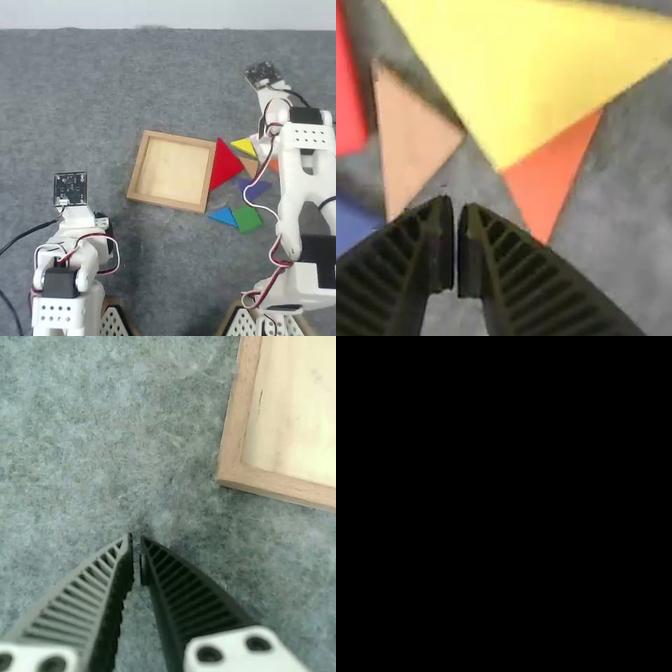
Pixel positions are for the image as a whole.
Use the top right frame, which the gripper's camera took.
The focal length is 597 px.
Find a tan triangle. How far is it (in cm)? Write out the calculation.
Position in the image: (411, 139)
Edges: (379, 141), (463, 133)
Span in pixels = sqrt((463 - 379)^2 + (141 - 133)^2) = 84 px
Real span: about 2.5 cm
Distance = focal length * real span / span in pixels = 597 * 2.5 / 84 = 17.8 cm
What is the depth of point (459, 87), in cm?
17.0
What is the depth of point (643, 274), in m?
0.199
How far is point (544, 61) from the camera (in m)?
0.165
